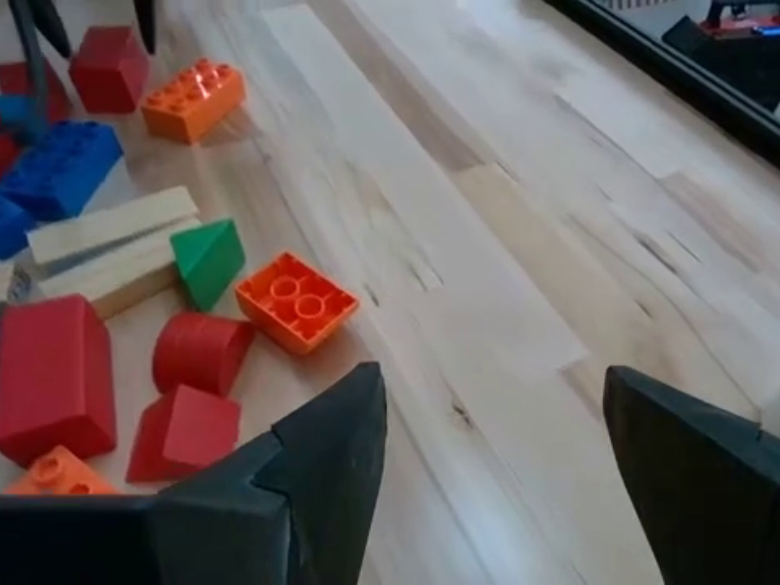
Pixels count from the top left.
From where the fingers are now, what move reaches the orange brick near x=186, y=108? Give all three directions. I need it in cm. -> left 17.5 cm, then up 5.0 cm, then forward 24.8 cm
How far apart are the fingertips and the red block near x=56, y=397? I need it in cm. -> about 17.4 cm
Distance between end-effector fingertips and the blue brick near x=51, y=181? I need it in cm. -> about 27.9 cm
